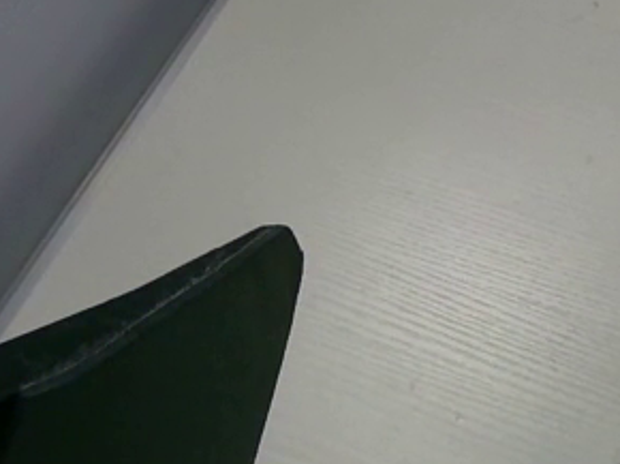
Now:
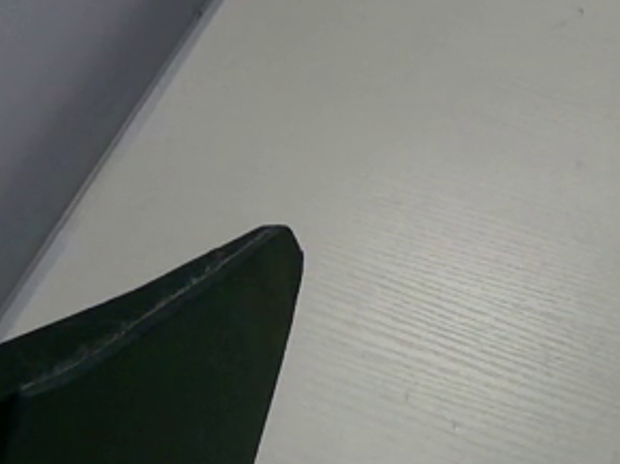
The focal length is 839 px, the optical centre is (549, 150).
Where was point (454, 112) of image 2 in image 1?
[466, 103]
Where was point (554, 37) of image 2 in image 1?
[569, 30]
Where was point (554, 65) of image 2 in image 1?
[568, 59]
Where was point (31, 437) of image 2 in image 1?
on the gripper
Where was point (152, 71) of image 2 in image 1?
[167, 54]
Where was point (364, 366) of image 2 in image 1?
[370, 355]
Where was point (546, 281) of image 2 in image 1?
[553, 275]
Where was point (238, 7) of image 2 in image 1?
out of view
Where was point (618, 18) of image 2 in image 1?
out of view
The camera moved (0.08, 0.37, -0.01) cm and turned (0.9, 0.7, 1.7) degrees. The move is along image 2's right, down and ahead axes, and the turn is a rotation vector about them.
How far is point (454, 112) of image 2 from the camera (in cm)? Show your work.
Match in image 1: (466, 103)
Lens distortion: small
With the camera's turn undone = (466, 103) rotated by (-0.9, -0.7, -1.7) degrees = (455, 119)
Shift in y = 119 - 112 = 7 px, too small to triangulate
Estimated depth ~ 45.3 cm
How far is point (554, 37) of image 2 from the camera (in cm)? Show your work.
Match in image 1: (569, 30)
Lens distortion: small
With the camera's turn undone = (569, 30) rotated by (-0.9, -0.7, -1.7) degrees = (555, 43)
Shift in y = 43 - 37 = 6 px, too small to triangulate
Estimated depth ~ 48.7 cm
